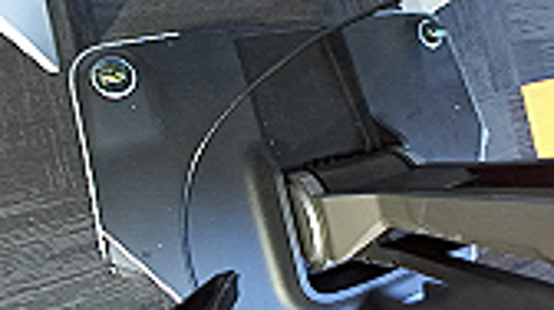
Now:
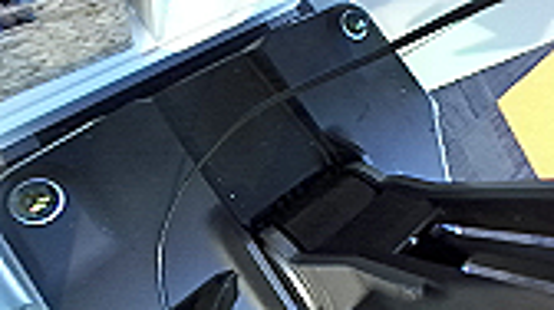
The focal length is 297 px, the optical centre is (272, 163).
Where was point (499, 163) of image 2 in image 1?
hidden
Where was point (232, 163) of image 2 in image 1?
[281, 114]
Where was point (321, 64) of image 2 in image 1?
[389, 57]
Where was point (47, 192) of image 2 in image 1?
[124, 72]
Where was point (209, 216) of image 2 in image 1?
[247, 147]
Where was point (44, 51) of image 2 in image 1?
out of view
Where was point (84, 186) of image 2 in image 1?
[153, 81]
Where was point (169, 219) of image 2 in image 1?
[213, 136]
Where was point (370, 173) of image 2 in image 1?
[410, 156]
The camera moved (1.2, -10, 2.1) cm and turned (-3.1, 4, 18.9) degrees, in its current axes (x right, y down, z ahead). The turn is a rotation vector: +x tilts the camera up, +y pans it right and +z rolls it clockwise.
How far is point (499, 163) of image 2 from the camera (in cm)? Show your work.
Same point in image 1: hidden, so can't triangulate
Estimated depth ≈ 102.6 cm
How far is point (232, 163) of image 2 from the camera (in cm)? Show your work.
Same point in image 1: (281, 114)
Lens distortion: small
With the camera's turn undone = (281, 114) rotated by (3.1, -4, -18.9) degrees = (241, 101)
Parallax in y = 101 - 163 = -62 px
Pixels from centre = 101 - 163 = -62 px
Depth = (focal length × move down - pixels from centre × move ahead) / parallax = (297 × (-10) - (-62) × 2.1) / (-62) = (-2970 - (-130.2)) / (-62) = -2839.8 / (-62) = 45.8 cm
